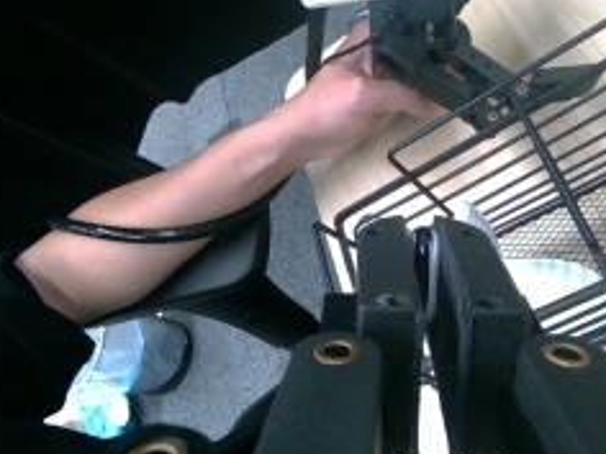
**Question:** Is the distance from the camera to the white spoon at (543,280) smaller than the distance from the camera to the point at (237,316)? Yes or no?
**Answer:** yes

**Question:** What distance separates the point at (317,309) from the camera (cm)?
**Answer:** 123.3

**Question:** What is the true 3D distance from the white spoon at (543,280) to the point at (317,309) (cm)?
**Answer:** 98.3

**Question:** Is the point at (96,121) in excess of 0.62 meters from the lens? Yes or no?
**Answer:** yes

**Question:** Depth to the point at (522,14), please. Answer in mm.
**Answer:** 386

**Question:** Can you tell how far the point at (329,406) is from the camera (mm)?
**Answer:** 60

